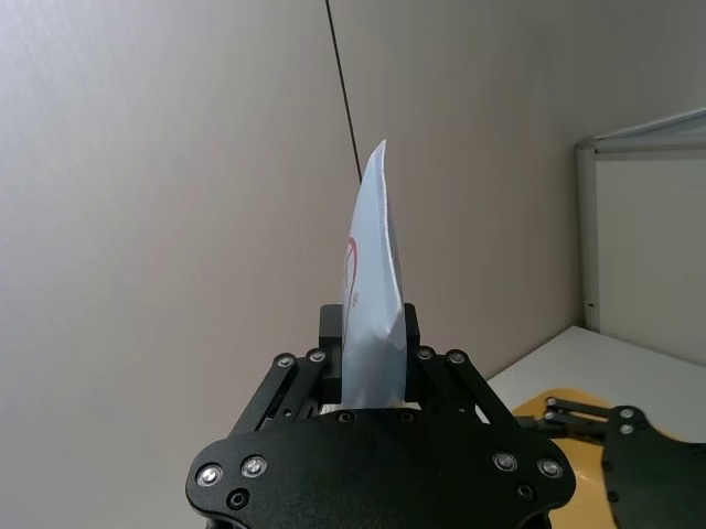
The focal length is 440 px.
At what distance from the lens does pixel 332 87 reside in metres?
0.485

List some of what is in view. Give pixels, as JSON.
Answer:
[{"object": "tube", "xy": [370, 276]}]

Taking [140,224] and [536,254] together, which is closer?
[140,224]

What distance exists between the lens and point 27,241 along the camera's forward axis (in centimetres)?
36.7

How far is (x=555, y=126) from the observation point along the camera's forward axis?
2.242ft

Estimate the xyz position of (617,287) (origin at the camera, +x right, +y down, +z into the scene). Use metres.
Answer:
(0.462, 0.037, 0.751)

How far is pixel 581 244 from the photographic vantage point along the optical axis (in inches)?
30.66

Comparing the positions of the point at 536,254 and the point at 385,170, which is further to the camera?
the point at 536,254

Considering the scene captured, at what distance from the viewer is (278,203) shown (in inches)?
19.12

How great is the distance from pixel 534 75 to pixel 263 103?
42.3 cm

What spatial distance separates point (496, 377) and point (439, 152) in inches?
16.29

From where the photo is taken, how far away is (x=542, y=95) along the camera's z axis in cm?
65.5

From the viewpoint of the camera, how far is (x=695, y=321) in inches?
26.04

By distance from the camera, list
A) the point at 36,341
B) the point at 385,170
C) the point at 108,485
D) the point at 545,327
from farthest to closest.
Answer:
the point at 545,327
the point at 385,170
the point at 108,485
the point at 36,341

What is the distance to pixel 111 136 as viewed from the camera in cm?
38.6

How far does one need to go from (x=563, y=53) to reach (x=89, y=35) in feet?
2.066

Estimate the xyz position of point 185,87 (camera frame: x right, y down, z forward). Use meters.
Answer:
(-0.157, -0.169, 0.408)
